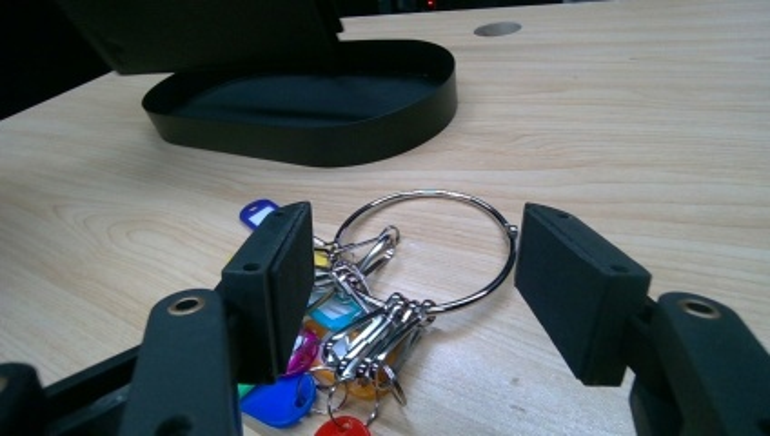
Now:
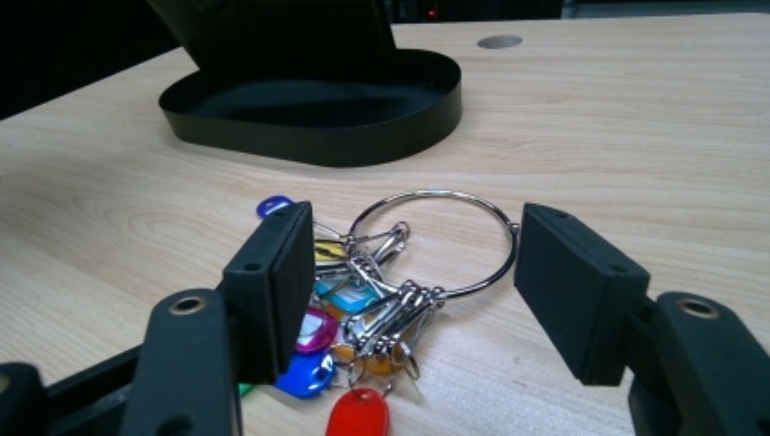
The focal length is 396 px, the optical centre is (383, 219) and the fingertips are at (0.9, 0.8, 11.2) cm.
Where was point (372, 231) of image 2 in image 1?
[360, 236]
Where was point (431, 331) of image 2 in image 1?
[421, 349]
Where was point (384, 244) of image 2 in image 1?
[371, 251]
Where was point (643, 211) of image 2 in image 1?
[653, 209]
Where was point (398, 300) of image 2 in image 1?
[384, 316]
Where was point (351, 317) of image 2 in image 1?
[333, 335]
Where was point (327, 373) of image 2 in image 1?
[306, 399]
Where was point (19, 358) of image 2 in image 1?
out of view
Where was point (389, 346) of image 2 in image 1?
[372, 369]
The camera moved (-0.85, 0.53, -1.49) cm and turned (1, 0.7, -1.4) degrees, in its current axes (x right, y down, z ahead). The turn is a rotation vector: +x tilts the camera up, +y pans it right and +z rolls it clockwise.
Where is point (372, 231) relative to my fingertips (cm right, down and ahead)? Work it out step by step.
Match in image 1: (360, 236)
Lens distortion: small
Corrected for the turn = (360, 236) rotated by (-1, -0.7, 1.4) degrees = (355, 242)
Disparity in x = 355 - 372 = -17 px
Pixels from centre = 355 - 383 = -28 px
Depth = (focal length * move right - pixels from centre * move ahead) / disparity = (396 * (-0.85) - (-28) * (-1.49)) / (-17) = (-336.6 - 41.72) / (-17) = -378.32 / (-17) = 22.3 cm
Right of the camera = (x - centre x) * depth / focal length = (372 - 383) * 22.3 / 396 = -0.6 cm
Down from the camera = (y - centre y) * depth / focal length = (231 - 219) * 22.3 / 396 = 0.7 cm
From the fingertips = (right, down, depth) - fingertips = (-0.6, 0.7, 22.3) - (0.9, 0.8, 11.2) = (-1.5, -0.1, 11.1) cm
Would the fingertips close on that exact spot? no
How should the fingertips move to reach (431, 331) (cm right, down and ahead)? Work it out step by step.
Match in image 1: (421, 349)
Lens distortion: small
Corrected for the turn = (421, 349) rotated by (-1, -0.7, 1.4) degrees = (413, 357)
Disparity in y = 357 - 331 = 26 px
Pixels from centre = 357 - 219 = 138 px
Depth = (focal length * move down - pixels from centre * move ahead) / disparity = (396 * 0.53 - 138 * (-1.49)) / 26 = (209.88 - (-205.62)) / 26 = 415.5 / 26 = 16.0 cm
Right of the camera = (x - centre x) * depth / focal length = (431 - 383) * 16.0 / 396 = 1.9 cm
Down from the camera = (y - centre y) * depth / focal length = (331 - 219) * 16.0 / 396 = 4.5 cm
From the fingertips = (right, down, depth) - fingertips = (1.9, 4.5, 16.0) - (0.9, 0.8, 11.2) = (1.0, 3.7, 4.8) cm
Would the fingertips close on that exact spot? no
